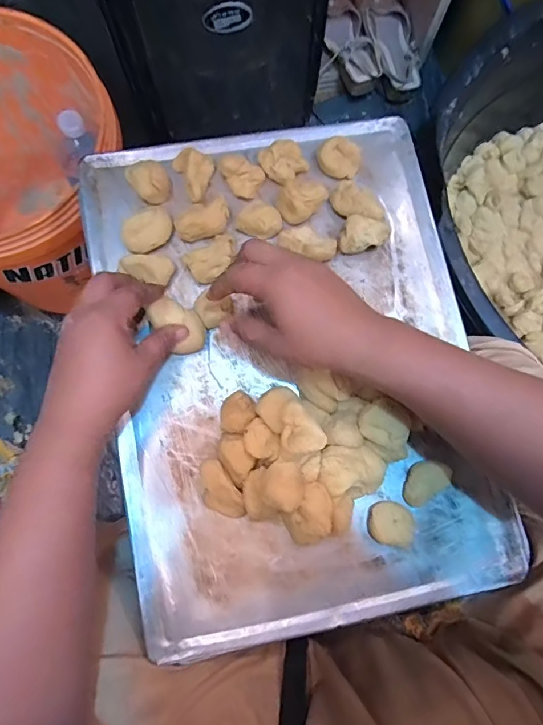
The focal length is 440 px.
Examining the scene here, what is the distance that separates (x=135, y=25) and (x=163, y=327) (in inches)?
19.96

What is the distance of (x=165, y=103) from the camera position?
2.434ft

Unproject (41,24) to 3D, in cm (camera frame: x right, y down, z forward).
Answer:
(-27.0, -39.5, 51.8)

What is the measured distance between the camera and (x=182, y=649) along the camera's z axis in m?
0.36

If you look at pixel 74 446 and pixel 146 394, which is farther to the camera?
pixel 146 394

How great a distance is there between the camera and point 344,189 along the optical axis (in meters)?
0.43

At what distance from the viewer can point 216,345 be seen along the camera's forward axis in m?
0.41

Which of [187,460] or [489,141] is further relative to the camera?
[489,141]

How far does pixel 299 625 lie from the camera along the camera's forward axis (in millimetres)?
366

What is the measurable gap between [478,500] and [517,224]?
0.59 metres

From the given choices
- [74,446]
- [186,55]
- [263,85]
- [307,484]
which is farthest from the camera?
[263,85]

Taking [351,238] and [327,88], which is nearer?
[351,238]

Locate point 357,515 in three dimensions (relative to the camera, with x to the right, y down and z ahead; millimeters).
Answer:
(76, 135, 389)

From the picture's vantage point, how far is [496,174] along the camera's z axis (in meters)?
0.79

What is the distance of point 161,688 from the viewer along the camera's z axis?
13.63 inches

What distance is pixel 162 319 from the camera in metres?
0.38

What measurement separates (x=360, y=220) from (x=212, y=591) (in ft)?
1.16

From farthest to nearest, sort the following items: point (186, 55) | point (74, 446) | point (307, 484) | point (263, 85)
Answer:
point (263, 85)
point (186, 55)
point (307, 484)
point (74, 446)

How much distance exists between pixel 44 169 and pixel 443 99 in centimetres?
65.3

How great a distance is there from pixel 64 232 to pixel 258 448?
36.8 centimetres

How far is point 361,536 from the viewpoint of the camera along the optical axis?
38.2 centimetres

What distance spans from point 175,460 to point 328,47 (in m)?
0.85

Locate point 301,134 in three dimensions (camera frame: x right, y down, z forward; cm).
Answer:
(3.0, -23.0, 44.6)
